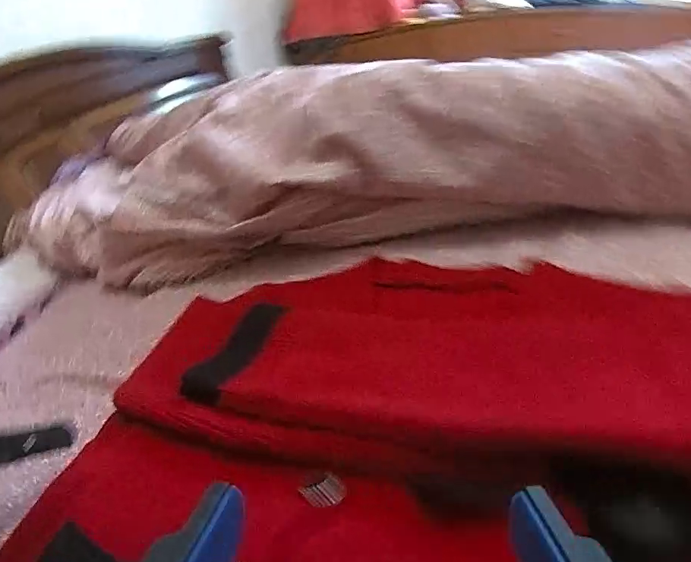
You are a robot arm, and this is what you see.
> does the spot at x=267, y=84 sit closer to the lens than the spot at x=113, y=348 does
no
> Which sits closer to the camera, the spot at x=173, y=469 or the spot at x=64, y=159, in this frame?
the spot at x=173, y=469
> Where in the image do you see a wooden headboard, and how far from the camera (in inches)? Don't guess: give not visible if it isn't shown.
x=14, y=102, 44.1 inches
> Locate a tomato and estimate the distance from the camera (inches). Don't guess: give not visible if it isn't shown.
not visible
